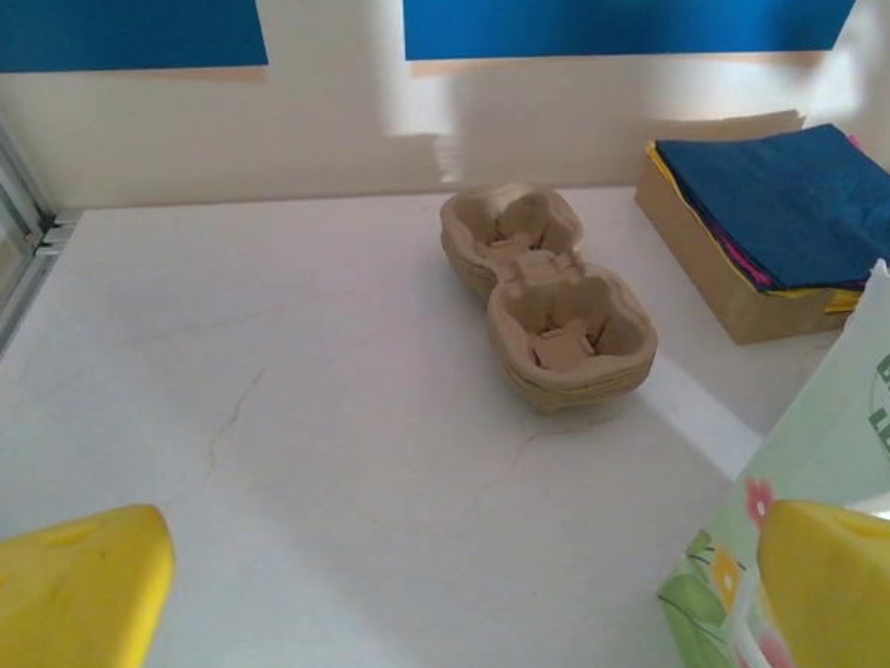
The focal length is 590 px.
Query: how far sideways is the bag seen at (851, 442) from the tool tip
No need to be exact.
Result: right: 114 millimeters
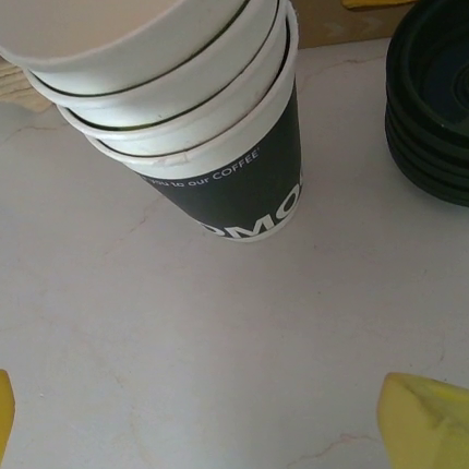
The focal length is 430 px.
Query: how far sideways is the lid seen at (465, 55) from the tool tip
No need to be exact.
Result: right: 116 millimeters
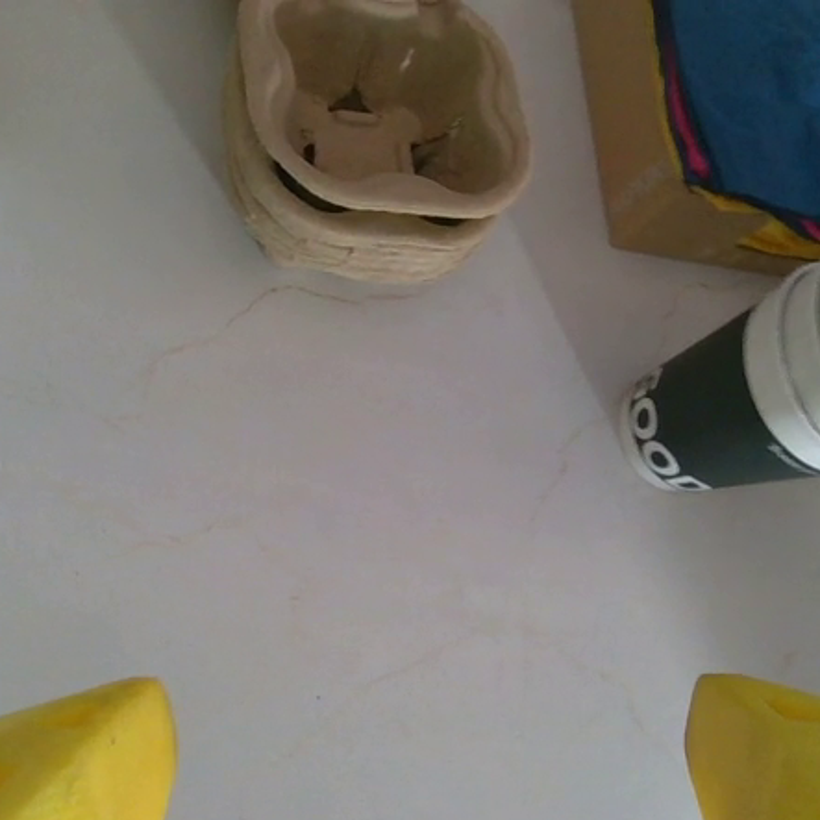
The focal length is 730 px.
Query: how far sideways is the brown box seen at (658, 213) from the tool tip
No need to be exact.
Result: right: 119 millimeters
